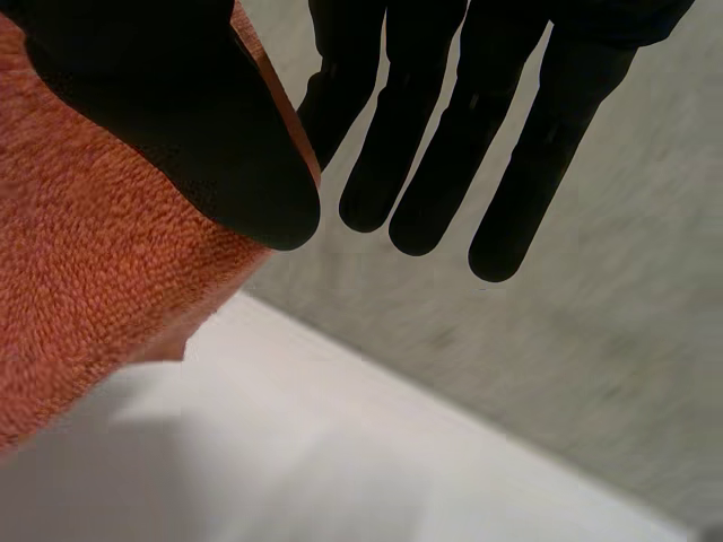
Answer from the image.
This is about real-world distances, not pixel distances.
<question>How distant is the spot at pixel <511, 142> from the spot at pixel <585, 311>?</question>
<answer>roughly 216 millimeters</answer>
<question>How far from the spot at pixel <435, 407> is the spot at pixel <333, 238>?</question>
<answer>roughly 255 millimeters</answer>
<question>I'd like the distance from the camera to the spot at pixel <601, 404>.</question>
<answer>roughly 518 millimeters</answer>
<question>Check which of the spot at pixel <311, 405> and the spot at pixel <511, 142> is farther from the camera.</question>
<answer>the spot at pixel <511, 142></answer>
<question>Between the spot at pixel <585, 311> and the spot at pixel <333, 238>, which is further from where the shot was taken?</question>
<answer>the spot at pixel <333, 238></answer>
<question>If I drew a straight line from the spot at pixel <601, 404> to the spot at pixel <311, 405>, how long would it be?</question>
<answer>roughly 344 millimeters</answer>
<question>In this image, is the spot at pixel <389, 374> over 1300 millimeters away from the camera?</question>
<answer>no</answer>
